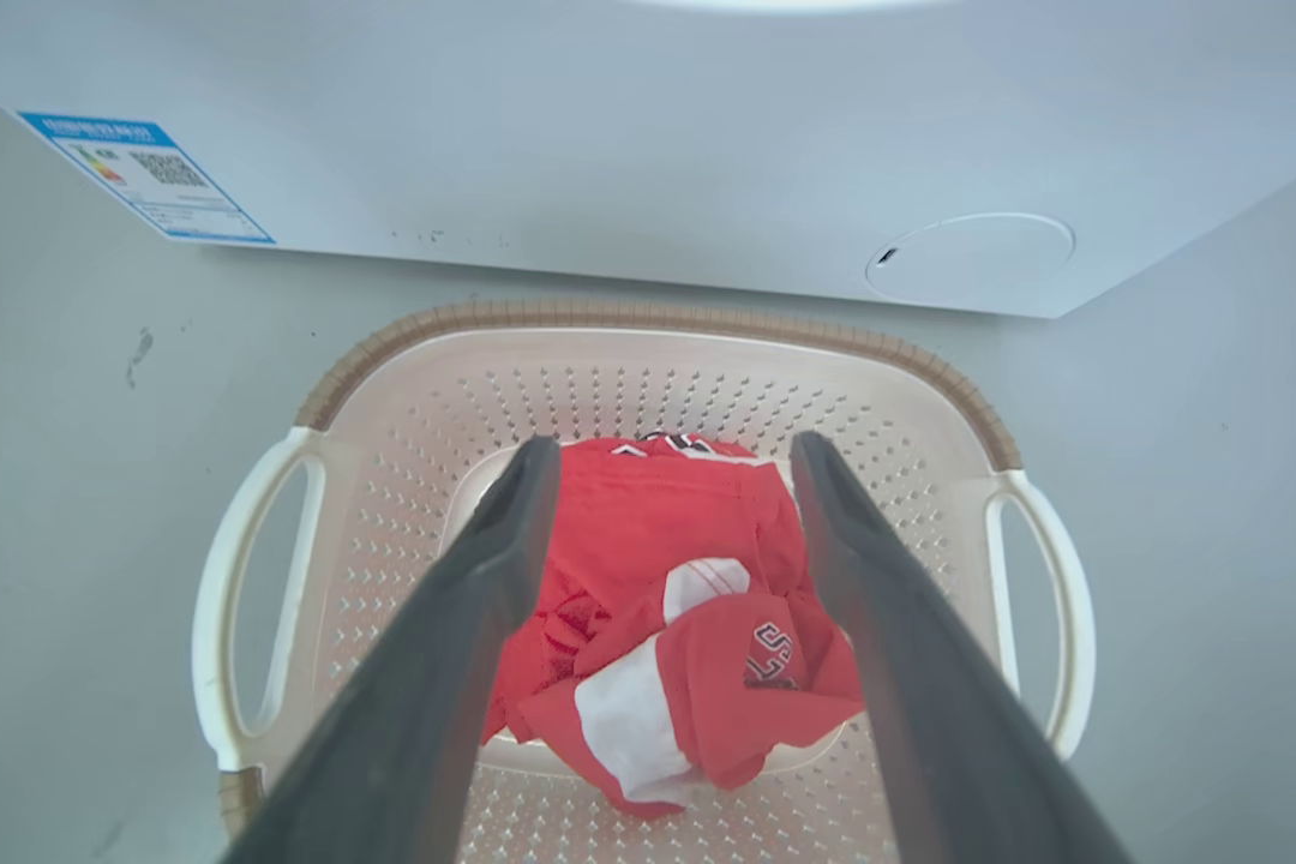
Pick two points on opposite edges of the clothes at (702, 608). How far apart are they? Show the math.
Actual size ≈ 19.1 cm
Opposite edges: (643, 818), (748, 451)
Size in the image = sqrt((748 - 643)^2 + (818 - 451)^2) = 382 px
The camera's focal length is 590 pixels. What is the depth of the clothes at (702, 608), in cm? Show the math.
Distance from the camera = focal length * actual size / size in the image = 590 * 19.1 / 382 = 29.5 cm
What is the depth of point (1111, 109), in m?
0.232
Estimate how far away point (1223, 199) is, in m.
0.279
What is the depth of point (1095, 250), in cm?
33.1
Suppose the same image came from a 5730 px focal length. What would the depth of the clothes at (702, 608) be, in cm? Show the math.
Distance from the camera = focal length * actual size / size in the image = 5730 * 19.1 / 382 = 286.5 cm
